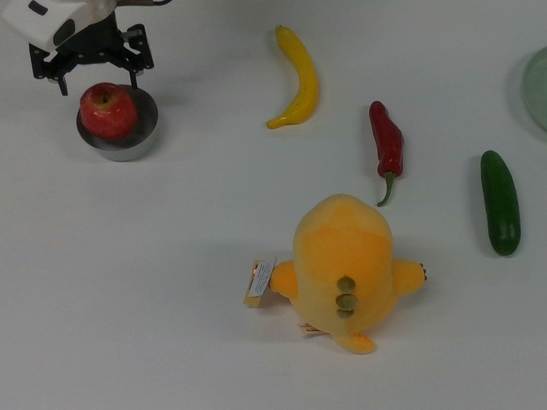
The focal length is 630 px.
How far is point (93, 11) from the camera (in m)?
0.70
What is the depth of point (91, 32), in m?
0.74
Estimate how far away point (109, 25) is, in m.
0.75
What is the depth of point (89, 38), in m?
0.75
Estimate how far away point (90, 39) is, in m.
0.75
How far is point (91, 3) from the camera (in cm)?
69.2
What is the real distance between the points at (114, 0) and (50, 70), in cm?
16.2
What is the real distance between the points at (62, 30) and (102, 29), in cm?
6.9
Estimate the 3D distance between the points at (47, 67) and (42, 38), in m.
0.16
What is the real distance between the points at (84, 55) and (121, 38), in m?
0.05
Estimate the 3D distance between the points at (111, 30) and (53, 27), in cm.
9.6
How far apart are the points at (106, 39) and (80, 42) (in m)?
0.03
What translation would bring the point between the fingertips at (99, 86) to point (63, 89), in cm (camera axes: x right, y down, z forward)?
-3.9, 1.1, -2.8
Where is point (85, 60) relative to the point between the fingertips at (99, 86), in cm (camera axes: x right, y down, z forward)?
0.6, -1.9, -7.0
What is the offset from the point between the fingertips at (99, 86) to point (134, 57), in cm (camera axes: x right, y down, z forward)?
5.7, -3.3, -3.0
